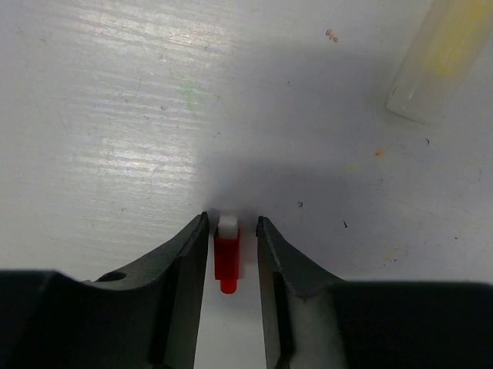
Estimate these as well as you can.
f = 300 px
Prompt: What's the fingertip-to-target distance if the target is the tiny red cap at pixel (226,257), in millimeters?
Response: 18

